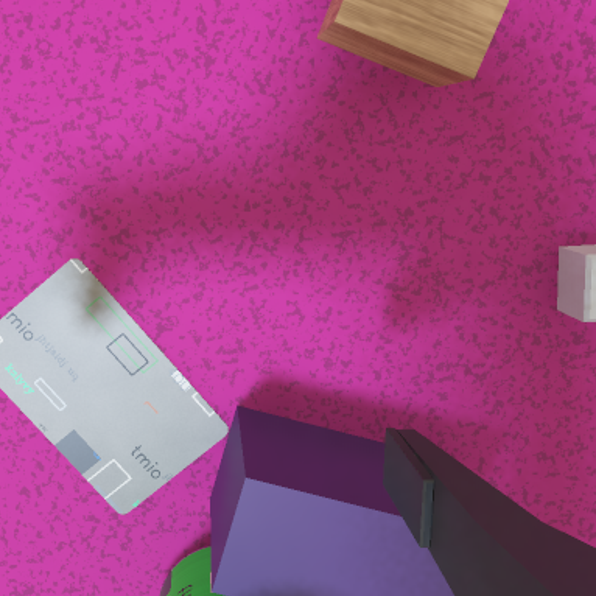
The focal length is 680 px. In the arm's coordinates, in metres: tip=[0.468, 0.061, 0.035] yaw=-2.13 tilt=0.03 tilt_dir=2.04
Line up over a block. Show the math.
Block: pixel (321, 532)
Spot straight below the gripper: (195, 358)
Gap right in the picture ~ 0.037 m
Gap up in the picture ~ -0.035 m
Picture right, in the arm's axes = (cos(yaw), sin(yaw)) = (cos(-2.13), sin(-2.13)) = (-0.531, -0.848)
Picture up, in the arm's axes = (-sin(yaw), cos(yaw)) = (0.848, -0.531)
Move = gap right * picture right + gap up * picture up = 0.037 * (-0.531, -0.848) + (-0.035) * (0.848, -0.531) = (-0.049, -0.013) m
New position = tip + move = (0.468, 0.061) + (-0.049, -0.013) = (0.419, 0.048) m
Distance to move = sqrt((-0.049)**2 + (-0.013)**2) = 0.051 m
Lined up before moving (within 0.02 m)? 0.051 >= 0.02, so no
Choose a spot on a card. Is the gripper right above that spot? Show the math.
Card: pixel (98, 386)
Spot straight below the gripper: (195, 358)
Gap right in the picture ~ -0.036 m
Gap up in the picture ~ -0.011 m
Picture right, in the arm's axes = (cos(yaw), sin(yaw)) = (cos(-2.13), sin(-2.13)) = (-0.531, -0.848)
Picture up, in the arm's axes = (-sin(yaw), cos(yaw)) = (0.848, -0.531)
Move = gap right * picture right + gap up * picture up = -0.036 * (-0.531, -0.848) + (-0.011) * (0.848, -0.531) = (0.010, 0.036) m
New position = tip + move = (0.468, 0.061) + (0.010, 0.036) = (0.478, 0.097) m
Distance to move = sqrt(0.010**2 + 0.036**2) = 0.037 m
Lined up (within 0.02 m)? 0.037 >= 0.02, so no
